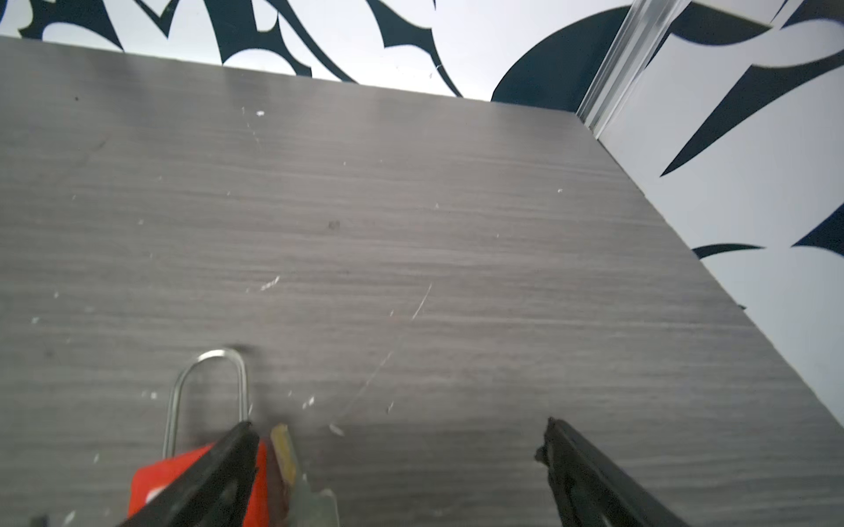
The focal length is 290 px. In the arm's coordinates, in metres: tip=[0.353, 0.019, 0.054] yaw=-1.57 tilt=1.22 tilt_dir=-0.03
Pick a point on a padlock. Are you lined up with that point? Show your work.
Padlock: pixel (150, 480)
Spot straight below the gripper: (390, 468)
Gap right in the picture: about -0.083 m
Gap up in the picture: about -0.008 m
Picture right, in the arm's axes = (cos(yaw), sin(yaw)) = (cos(-1.57), sin(-1.57)) = (0.001, -1.000)
Picture up, in the arm's axes = (-sin(yaw), cos(yaw)) = (1.000, 0.001)
Move = gap right * picture right + gap up * picture up = -0.083 * (0.001, -1.000) + (-0.008) * (1.000, 0.001) = (-0.008, 0.083) m
New position = tip + move = (0.353, 0.019) + (-0.008, 0.083) = (0.345, 0.102) m
Distance to move = sqrt((-0.008)^2 + 0.083^2) = 0.083 m
Lined up (within 0.02 m)? 0.083 >= 0.02, so no
